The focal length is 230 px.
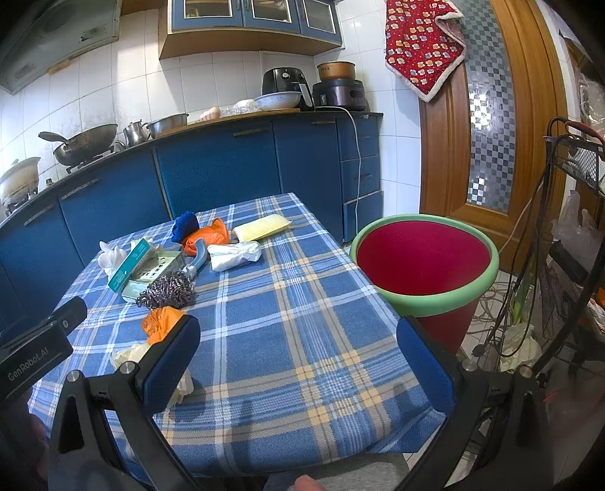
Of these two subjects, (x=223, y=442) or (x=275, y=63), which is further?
(x=275, y=63)

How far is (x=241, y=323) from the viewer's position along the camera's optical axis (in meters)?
0.21

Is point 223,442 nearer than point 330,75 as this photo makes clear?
Yes

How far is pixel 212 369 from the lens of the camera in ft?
0.55

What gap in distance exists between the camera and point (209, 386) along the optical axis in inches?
6.03

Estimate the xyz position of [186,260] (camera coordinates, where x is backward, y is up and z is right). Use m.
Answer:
(-0.346, -0.017, -0.184)

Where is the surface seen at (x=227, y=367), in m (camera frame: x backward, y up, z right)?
(-0.170, -0.099, -0.060)

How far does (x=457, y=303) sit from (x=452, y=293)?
0.01 meters

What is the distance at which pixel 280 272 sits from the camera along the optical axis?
0.926 feet

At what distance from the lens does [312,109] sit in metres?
1.01

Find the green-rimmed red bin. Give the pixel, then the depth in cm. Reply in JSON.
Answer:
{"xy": [424, 261], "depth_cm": 44.3}

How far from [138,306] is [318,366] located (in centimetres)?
20.9

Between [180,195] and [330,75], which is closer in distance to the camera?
[180,195]

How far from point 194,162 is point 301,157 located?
475mm

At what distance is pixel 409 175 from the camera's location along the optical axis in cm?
125.3

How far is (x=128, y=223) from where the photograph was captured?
613 millimetres

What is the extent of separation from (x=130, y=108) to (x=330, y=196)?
119.1cm

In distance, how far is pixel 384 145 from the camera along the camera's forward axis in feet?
4.21
